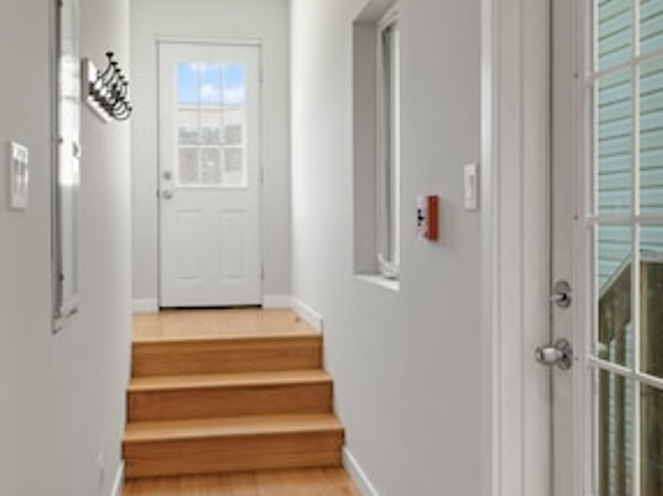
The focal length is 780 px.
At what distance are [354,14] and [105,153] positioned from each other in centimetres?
133

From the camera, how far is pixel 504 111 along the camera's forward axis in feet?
6.06

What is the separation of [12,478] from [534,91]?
140 centimetres

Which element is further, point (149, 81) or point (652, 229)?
point (149, 81)

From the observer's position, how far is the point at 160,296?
606 cm

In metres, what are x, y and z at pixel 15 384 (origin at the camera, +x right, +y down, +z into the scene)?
(-0.61, 0.26, 1.58)

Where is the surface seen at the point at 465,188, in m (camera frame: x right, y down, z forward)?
(0.37, -0.17, 2.11)

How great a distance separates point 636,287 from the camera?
1.53m

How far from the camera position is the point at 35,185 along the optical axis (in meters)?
1.86

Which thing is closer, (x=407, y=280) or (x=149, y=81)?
(x=407, y=280)

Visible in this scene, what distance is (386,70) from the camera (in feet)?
12.6

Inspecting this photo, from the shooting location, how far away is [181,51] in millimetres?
5963

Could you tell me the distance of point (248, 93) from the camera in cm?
609

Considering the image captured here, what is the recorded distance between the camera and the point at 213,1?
19.7 ft

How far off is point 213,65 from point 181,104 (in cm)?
39

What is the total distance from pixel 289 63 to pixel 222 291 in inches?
72.9

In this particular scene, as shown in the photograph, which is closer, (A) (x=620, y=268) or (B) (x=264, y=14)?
(A) (x=620, y=268)

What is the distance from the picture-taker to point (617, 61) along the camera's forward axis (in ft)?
5.16

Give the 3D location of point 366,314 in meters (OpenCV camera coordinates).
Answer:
(0.16, 0.30, 3.51)

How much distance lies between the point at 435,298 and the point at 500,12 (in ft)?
3.09

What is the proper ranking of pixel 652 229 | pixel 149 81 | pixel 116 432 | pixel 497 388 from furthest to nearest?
pixel 149 81
pixel 116 432
pixel 497 388
pixel 652 229

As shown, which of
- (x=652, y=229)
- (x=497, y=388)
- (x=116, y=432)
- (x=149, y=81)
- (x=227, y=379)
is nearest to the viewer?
(x=652, y=229)

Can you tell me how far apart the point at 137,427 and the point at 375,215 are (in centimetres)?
163
